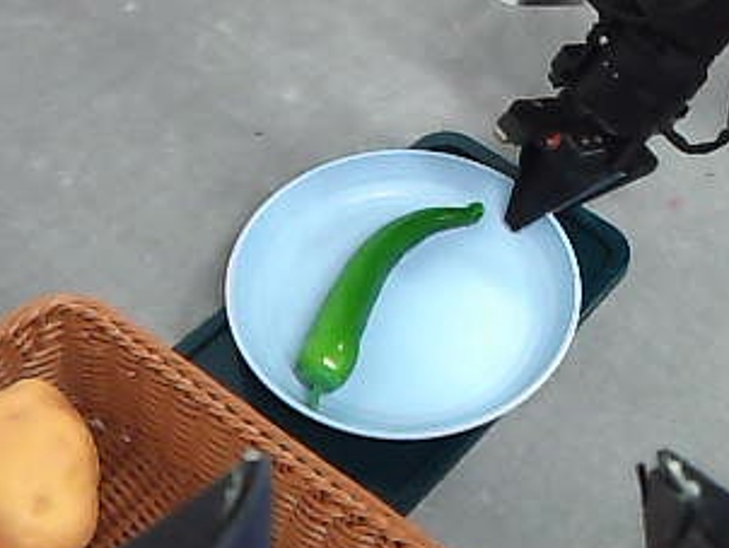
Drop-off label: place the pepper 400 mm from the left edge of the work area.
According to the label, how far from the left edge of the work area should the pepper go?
400 mm
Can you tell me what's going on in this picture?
A long green pepper lies in a light blue dish on a dark tray, with a brown basket holding a yellowish potato-like item nearby and black robotic parts around the edges.
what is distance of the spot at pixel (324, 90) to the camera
75.1 centimeters
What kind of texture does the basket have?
The basket has a woven, wicker-like texture.
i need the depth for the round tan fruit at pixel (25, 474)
50.8 centimeters
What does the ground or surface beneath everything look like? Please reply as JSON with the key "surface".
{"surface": "plain gray"}
